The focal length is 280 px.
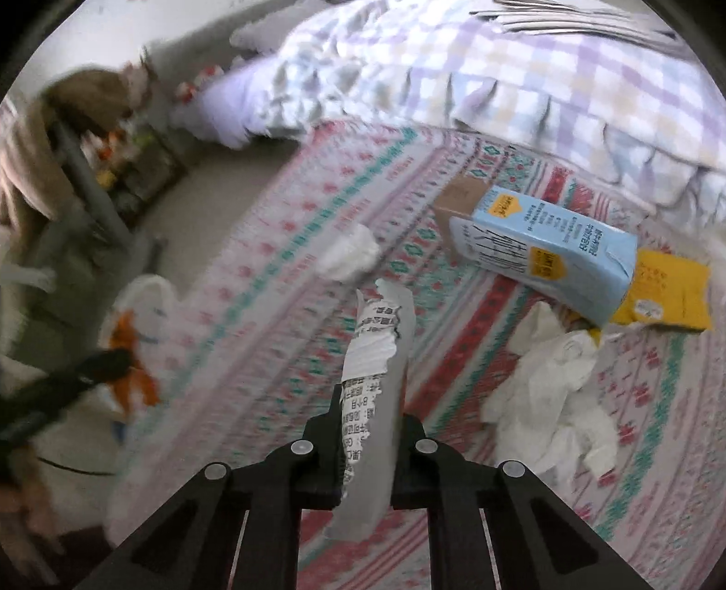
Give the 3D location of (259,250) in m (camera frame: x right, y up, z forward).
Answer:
(-0.094, 0.042, 0.246)

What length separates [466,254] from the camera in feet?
0.56

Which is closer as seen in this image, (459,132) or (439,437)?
(439,437)

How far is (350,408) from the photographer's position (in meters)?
0.08

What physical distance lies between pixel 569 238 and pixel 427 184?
5.89 inches

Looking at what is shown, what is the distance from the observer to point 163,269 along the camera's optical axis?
86.1 centimetres

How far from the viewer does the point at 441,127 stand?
0.746 feet

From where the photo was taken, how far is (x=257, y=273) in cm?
23.1

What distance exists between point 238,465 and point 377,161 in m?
0.29

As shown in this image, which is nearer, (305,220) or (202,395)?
(202,395)

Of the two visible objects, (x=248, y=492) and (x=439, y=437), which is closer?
(x=248, y=492)

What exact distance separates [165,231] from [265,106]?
0.94 m

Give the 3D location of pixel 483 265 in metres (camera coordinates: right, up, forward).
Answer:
(0.077, 0.020, 0.169)

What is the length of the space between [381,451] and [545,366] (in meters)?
0.09

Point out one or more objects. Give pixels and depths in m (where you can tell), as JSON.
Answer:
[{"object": "yellow packet", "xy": [665, 291]}, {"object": "tissue ball", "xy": [350, 256], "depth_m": 0.189}, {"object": "blue carton", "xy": [545, 245], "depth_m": 0.113}, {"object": "bedspread", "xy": [279, 226], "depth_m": 0.255}]

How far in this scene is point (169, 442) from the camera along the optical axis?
171 mm

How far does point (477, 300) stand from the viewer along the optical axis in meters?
0.17

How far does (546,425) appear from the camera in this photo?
3.56 inches
